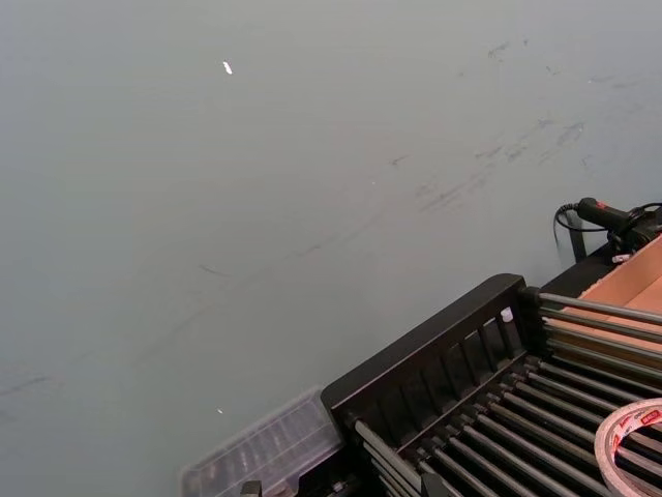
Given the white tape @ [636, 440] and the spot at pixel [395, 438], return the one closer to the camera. The white tape @ [636, 440]
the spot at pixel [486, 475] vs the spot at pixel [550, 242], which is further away The spot at pixel [550, 242]
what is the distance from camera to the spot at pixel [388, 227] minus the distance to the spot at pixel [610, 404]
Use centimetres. 13 cm
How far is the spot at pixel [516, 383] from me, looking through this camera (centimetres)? 40 cm
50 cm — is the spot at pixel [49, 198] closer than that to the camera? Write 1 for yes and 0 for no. 1
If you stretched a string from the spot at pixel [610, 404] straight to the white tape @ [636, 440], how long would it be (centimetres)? 5 cm
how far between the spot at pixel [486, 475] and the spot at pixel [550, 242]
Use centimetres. 38 cm
